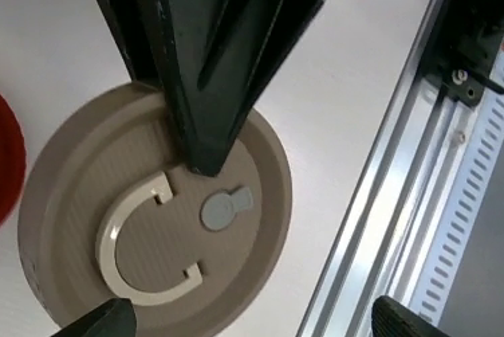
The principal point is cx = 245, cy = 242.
(1) What translation, in mm, carries the fingertip point onto the round beige lid? Express it along the camera axes: x right, y down, z forward.
Solution: [-46, -26, 35]
